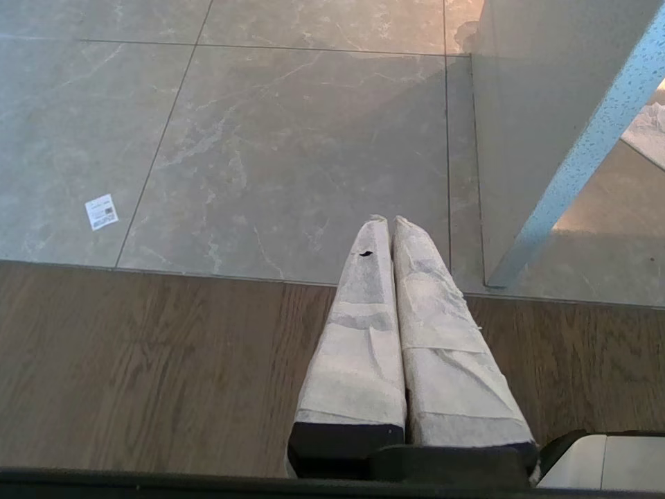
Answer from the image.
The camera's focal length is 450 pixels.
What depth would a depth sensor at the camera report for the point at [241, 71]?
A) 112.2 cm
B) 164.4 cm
A) 112.2 cm
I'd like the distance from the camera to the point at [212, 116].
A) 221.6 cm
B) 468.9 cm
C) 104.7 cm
C) 104.7 cm
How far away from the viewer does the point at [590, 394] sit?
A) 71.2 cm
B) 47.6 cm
A) 71.2 cm
